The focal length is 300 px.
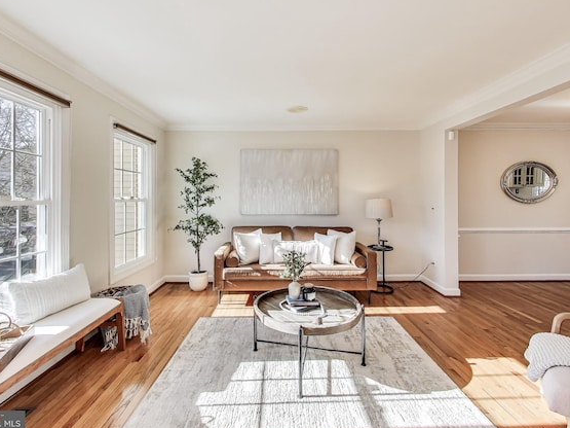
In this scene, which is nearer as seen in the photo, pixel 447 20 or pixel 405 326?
pixel 447 20

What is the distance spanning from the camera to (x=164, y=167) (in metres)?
4.69

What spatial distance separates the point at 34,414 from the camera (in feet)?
5.88

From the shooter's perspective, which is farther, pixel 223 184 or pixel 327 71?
pixel 223 184

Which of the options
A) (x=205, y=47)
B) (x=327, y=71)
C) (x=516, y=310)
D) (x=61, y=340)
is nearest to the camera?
(x=61, y=340)

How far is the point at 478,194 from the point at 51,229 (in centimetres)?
554

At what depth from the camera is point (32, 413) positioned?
1.80 meters

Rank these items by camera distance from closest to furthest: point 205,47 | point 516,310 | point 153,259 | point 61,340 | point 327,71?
point 61,340, point 205,47, point 327,71, point 516,310, point 153,259

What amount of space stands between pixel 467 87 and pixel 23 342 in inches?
170

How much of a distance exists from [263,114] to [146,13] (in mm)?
2342

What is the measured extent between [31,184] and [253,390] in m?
2.31

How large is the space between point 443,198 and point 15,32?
4687 millimetres

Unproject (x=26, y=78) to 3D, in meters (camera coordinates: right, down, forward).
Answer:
(-1.89, -0.99, 2.17)

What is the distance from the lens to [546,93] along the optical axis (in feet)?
8.77

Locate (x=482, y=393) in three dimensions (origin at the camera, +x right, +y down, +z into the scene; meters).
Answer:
(1.34, 1.22, 2.05)

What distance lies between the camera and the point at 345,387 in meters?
2.08

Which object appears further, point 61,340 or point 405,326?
point 405,326

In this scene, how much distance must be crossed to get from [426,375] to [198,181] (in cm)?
371

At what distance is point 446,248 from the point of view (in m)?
4.18

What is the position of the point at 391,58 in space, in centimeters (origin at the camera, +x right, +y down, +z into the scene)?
(89, -130, 252)

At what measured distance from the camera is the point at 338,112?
4.08 m

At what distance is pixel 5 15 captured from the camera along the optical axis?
6.25 feet

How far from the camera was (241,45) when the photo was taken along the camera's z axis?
230cm
